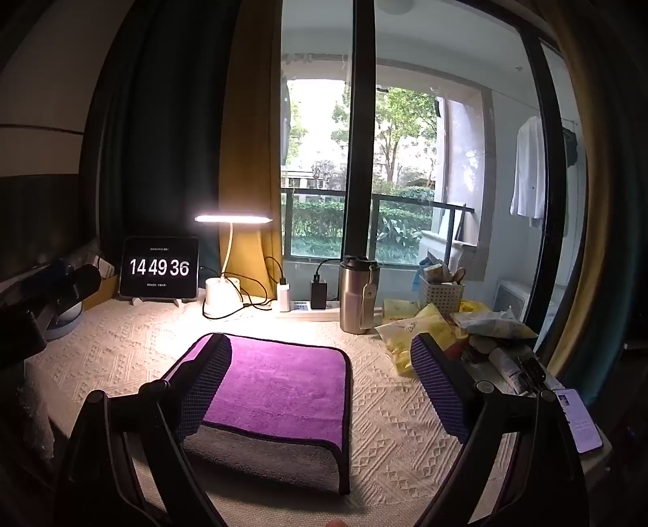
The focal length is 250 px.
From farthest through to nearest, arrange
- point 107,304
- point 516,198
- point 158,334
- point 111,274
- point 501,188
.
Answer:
1. point 501,188
2. point 516,198
3. point 111,274
4. point 107,304
5. point 158,334

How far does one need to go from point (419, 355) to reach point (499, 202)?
7.982 feet

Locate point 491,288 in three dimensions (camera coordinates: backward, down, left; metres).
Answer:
(-2.027, 0.231, -1.679)

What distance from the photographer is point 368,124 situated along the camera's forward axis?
63.8 centimetres

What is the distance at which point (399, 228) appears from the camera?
2.294 meters

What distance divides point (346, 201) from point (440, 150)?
78.25 inches

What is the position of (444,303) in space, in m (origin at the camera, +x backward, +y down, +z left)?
(-0.533, 0.092, -0.291)

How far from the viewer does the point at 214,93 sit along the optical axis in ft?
1.643

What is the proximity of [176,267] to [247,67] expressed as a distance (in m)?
0.567

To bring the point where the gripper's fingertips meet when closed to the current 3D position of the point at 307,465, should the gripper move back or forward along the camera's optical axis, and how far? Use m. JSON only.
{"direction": "forward", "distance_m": 0.075}

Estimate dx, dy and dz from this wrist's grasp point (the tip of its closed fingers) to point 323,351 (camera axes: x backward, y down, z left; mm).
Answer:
(-330, 129, -5)

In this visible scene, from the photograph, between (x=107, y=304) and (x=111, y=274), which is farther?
(x=111, y=274)

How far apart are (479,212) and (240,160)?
215.7 cm

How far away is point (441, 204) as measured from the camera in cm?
215.4

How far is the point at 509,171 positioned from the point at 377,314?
7.199 feet

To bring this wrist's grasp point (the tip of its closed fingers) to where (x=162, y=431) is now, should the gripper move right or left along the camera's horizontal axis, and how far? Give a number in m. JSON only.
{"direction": "left", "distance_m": 0.047}

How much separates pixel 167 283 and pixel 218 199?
269 mm

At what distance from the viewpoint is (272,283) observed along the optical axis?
65.3 cm

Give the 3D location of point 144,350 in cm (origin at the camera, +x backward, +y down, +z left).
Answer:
(-37.4, 16.4, 33.9)

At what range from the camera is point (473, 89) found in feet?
5.269

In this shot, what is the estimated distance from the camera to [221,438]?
8.92 inches

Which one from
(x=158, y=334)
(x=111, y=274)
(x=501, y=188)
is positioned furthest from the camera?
(x=501, y=188)

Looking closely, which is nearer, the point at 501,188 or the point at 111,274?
the point at 111,274

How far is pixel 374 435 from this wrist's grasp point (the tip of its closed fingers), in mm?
234

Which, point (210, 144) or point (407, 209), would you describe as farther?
point (407, 209)

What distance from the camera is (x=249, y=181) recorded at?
1.864ft

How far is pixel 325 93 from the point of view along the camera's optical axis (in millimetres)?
1035
